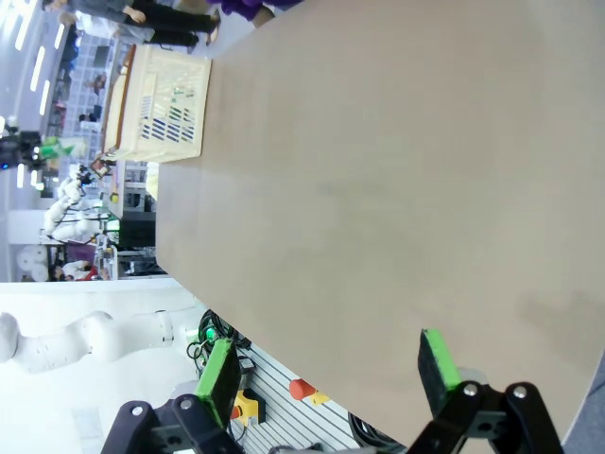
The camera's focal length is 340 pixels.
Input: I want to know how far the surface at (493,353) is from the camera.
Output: 23.7 centimetres
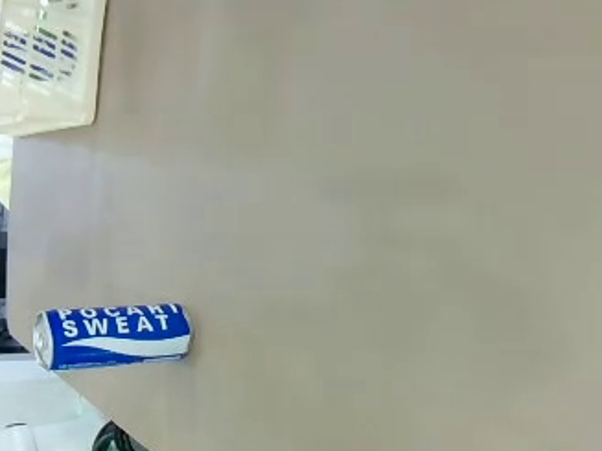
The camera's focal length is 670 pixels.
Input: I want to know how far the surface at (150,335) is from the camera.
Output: 51.5 centimetres
